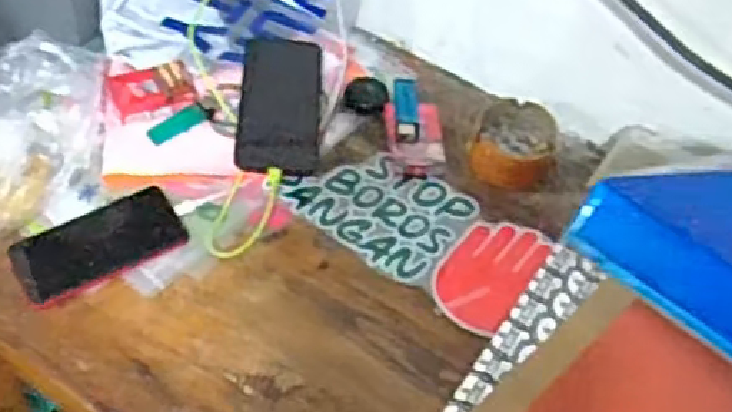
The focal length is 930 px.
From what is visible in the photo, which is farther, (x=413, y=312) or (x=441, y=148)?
(x=441, y=148)

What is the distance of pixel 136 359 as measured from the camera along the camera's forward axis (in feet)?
2.51

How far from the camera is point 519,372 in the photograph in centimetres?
75.2

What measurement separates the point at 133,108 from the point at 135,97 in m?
0.01

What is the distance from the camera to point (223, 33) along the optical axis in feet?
3.30

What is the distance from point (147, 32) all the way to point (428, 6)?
31.2 cm

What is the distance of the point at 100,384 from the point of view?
746mm

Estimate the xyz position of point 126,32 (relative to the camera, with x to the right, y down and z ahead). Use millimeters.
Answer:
(-264, -192, 1002)

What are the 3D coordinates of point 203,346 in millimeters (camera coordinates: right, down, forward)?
(-138, 120, 782)

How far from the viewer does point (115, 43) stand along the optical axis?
39.36 inches

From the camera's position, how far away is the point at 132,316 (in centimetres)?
79.0

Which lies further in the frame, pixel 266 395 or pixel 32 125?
pixel 32 125

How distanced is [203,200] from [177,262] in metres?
0.07

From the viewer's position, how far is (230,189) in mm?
886

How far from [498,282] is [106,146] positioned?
15.91 inches

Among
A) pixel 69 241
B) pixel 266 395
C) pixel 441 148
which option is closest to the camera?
pixel 266 395

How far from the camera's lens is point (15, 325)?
0.76 m

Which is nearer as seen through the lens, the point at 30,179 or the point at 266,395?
the point at 266,395

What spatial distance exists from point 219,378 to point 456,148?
0.34 m

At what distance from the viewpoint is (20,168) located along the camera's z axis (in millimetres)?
843

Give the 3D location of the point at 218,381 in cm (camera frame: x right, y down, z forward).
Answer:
(-12.3, 14.6, 76.5)

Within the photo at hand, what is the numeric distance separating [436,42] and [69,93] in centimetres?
42.2

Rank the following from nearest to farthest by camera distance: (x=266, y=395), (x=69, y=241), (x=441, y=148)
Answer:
(x=266, y=395) < (x=69, y=241) < (x=441, y=148)
